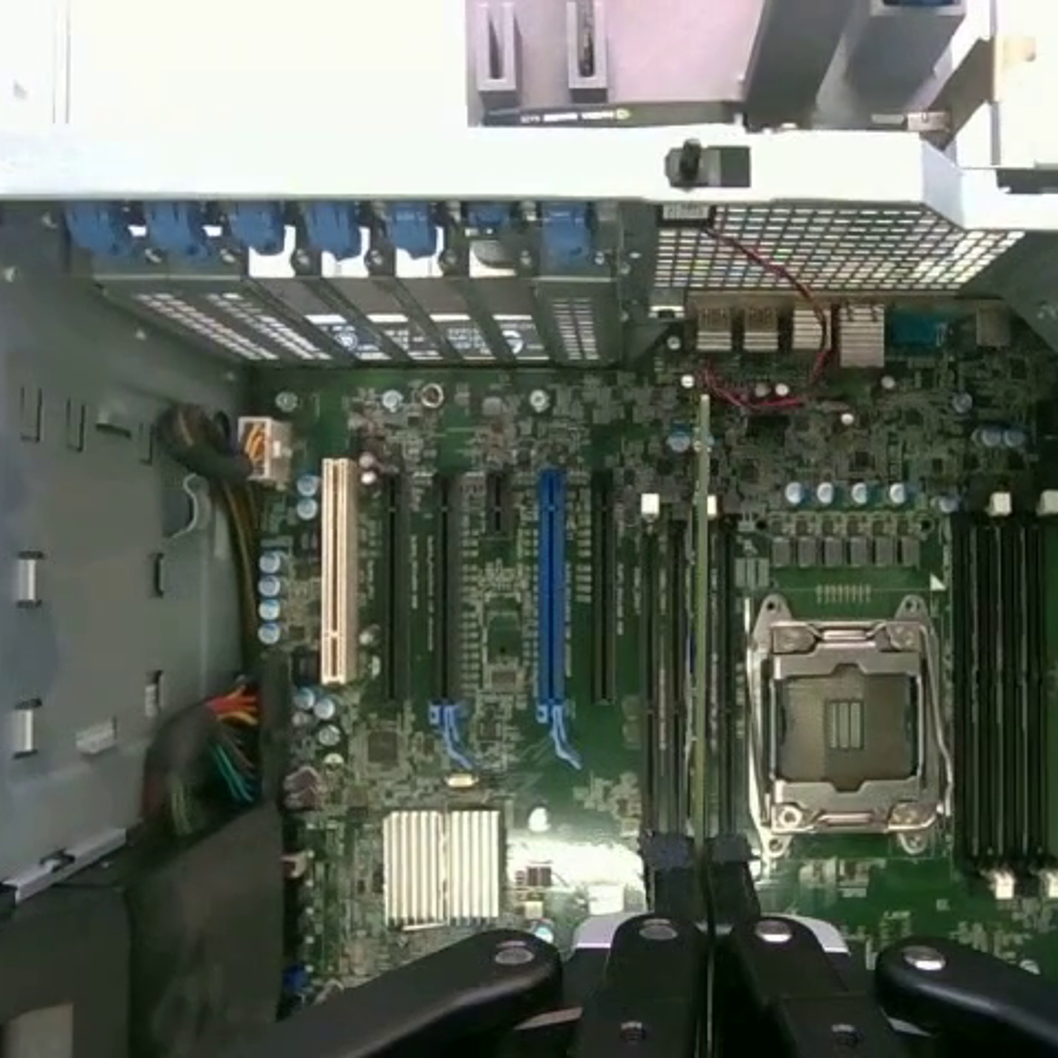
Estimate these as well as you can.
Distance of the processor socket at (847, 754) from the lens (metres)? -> 0.342 metres
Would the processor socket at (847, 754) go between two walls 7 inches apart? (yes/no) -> Yes
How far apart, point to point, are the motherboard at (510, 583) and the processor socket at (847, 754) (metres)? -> 0.149 metres
